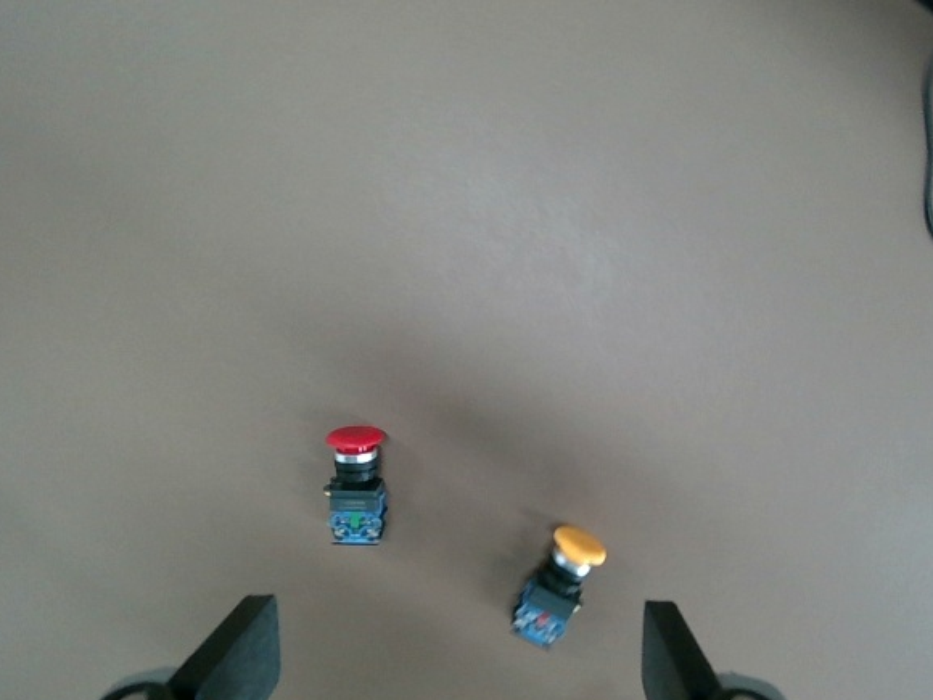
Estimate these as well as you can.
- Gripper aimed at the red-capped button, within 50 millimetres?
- no
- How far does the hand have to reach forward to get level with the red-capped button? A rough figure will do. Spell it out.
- two hundred fifty-two millimetres
